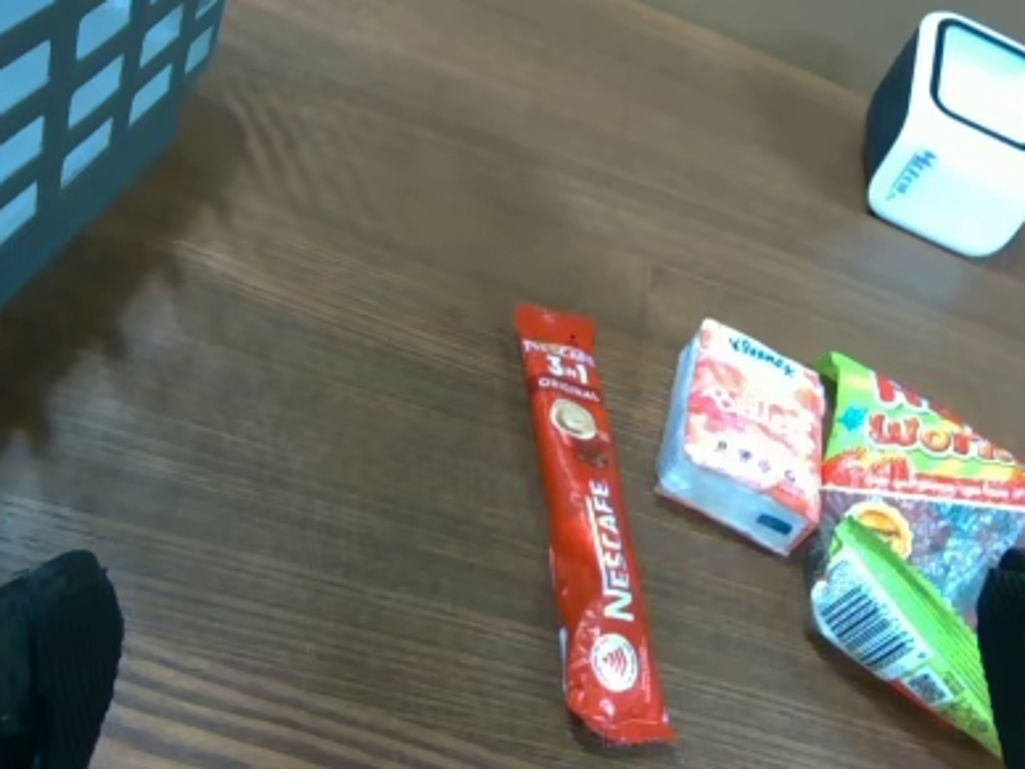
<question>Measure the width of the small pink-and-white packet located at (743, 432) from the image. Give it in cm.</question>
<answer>6</answer>
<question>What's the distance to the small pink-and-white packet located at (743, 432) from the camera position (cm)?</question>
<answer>29</answer>
